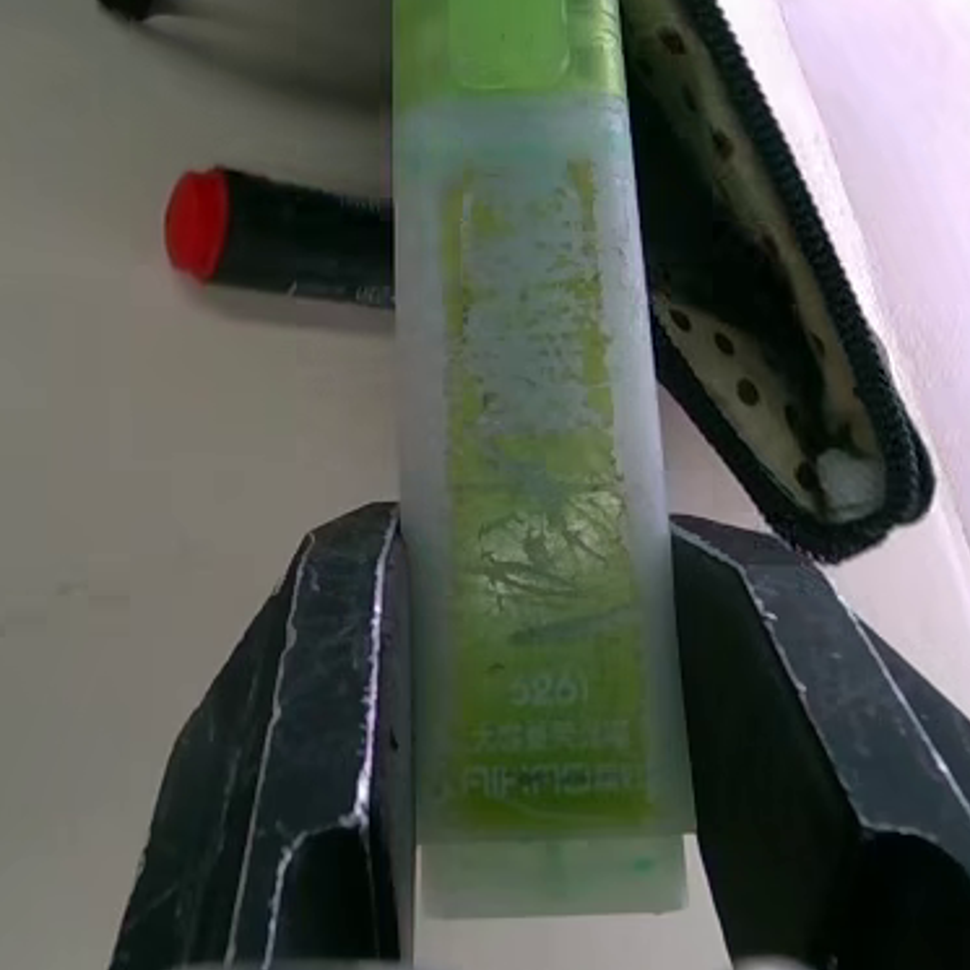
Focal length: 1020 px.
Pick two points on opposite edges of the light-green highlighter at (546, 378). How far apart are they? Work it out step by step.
True size ≈ 2.3 cm
Endpoints: (402, 387), (651, 373)
Size in pixels = sqrt((651 - 402)^2 + (387 - 373)^2) = 249 px
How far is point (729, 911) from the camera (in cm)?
7.4
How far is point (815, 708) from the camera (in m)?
0.064
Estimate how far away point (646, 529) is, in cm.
8.8
